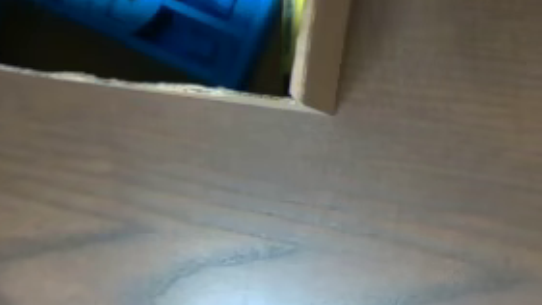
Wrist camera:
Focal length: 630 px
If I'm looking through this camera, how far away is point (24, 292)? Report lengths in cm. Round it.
~35 cm
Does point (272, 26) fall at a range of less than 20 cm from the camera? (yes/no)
no
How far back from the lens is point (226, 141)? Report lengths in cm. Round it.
~32 cm
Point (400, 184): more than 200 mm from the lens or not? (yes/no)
yes
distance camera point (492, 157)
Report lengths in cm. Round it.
~30 cm
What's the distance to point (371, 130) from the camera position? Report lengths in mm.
~309 mm
